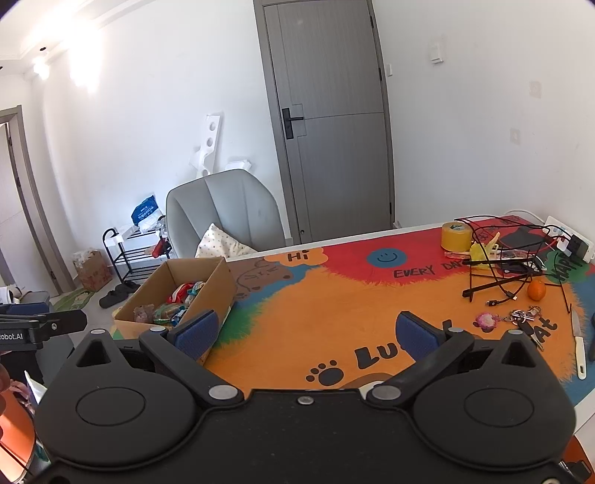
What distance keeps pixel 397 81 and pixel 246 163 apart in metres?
1.207

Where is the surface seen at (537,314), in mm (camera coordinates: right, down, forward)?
(417, 123, 359)

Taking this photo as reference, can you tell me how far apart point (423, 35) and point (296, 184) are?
4.517 feet

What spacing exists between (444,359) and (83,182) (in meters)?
2.788

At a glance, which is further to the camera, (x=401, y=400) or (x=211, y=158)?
(x=211, y=158)

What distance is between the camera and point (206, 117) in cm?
176.6

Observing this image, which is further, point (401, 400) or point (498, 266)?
point (498, 266)

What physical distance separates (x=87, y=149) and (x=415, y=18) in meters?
2.601

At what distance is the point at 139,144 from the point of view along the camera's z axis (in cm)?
180.2

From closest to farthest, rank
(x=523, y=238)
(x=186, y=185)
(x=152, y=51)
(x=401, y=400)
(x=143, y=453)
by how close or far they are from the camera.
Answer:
(x=143, y=453) → (x=401, y=400) → (x=523, y=238) → (x=186, y=185) → (x=152, y=51)

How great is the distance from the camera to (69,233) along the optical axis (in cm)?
204.2

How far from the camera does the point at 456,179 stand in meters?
1.155

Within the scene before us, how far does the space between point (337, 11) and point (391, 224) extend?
1777 mm

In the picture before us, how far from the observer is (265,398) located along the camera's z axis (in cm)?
5.5

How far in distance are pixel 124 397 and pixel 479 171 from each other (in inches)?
48.25

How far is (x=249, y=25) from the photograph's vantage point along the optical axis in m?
1.491

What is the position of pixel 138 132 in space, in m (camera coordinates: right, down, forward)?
(-1.310, -0.884, 1.760)

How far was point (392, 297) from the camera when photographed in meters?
0.497

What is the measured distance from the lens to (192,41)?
1.494 m

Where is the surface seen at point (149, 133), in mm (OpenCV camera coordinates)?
(-1212, -866, 1774)

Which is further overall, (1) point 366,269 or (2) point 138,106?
(2) point 138,106

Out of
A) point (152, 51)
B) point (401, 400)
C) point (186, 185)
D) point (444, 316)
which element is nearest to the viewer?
point (401, 400)

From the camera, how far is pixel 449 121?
3.568ft
